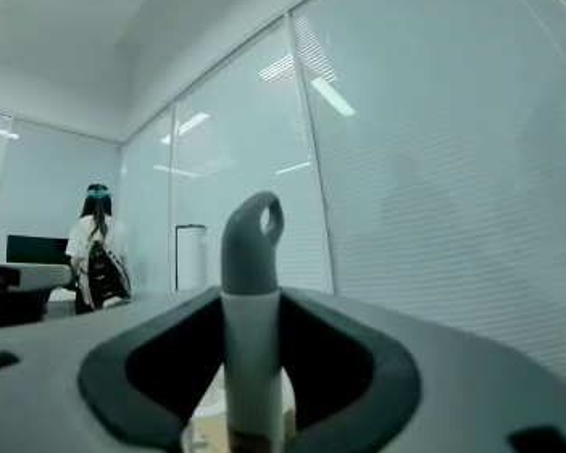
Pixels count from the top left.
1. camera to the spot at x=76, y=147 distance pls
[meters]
1.813 m, roughly.
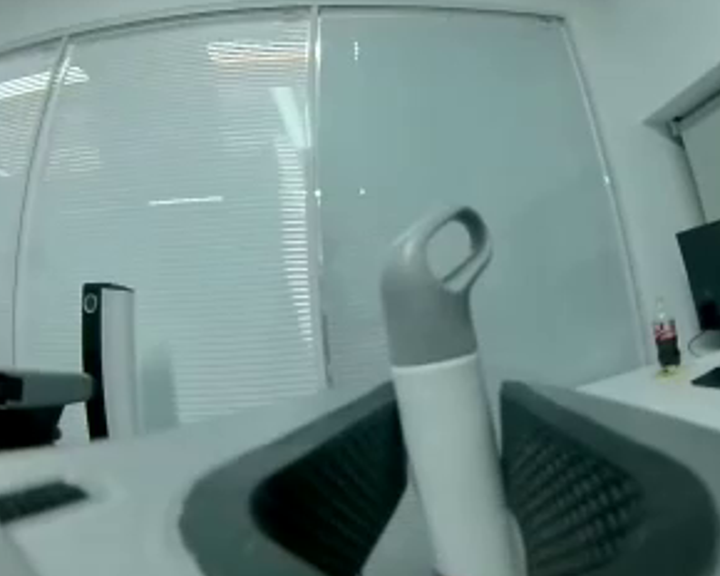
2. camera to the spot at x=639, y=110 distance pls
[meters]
1.168 m, roughly.
